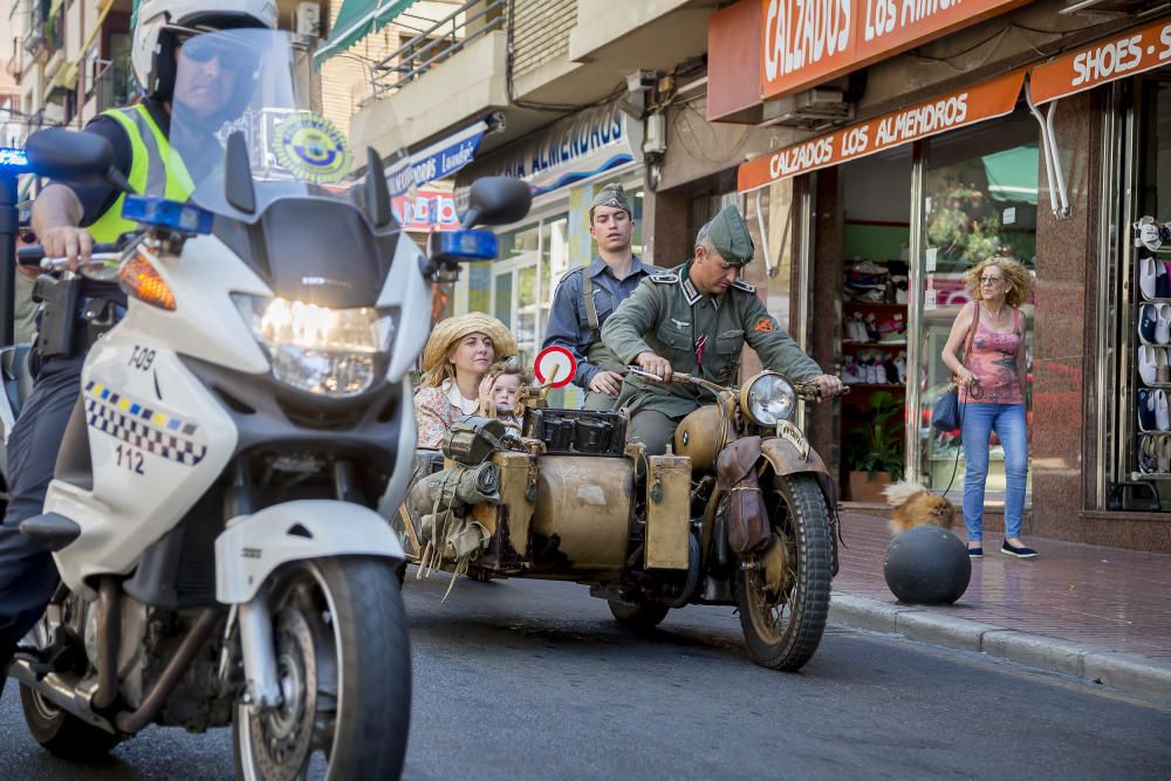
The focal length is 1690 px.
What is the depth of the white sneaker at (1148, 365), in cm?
1228.1
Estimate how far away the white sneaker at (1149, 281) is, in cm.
1230.5
